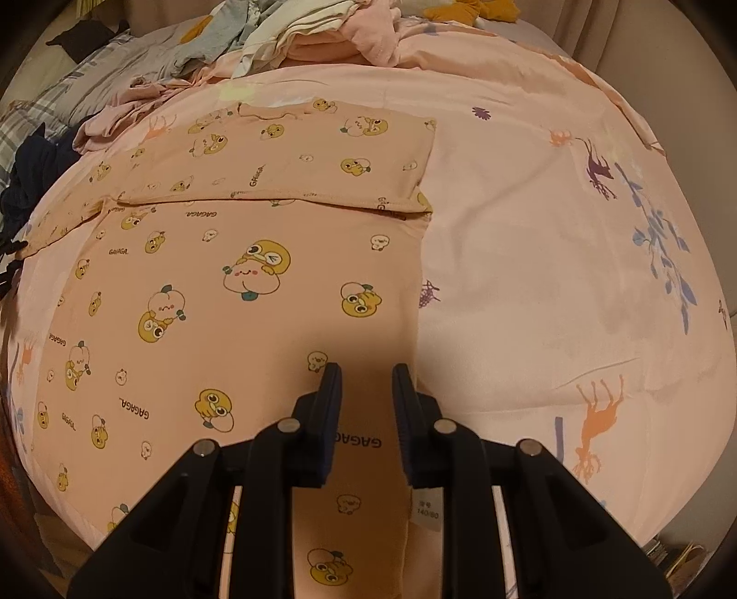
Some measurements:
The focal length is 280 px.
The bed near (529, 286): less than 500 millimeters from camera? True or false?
true
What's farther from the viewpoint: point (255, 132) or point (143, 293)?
point (255, 132)
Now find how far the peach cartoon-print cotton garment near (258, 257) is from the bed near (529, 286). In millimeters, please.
roughly 193 millimeters
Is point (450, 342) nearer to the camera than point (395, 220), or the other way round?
point (450, 342)
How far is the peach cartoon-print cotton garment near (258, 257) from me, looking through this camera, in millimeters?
roughly 181 millimeters
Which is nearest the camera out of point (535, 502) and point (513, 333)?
point (535, 502)
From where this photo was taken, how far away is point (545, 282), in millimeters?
roughly 185 millimeters
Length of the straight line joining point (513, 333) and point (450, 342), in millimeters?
roughly 47 millimeters
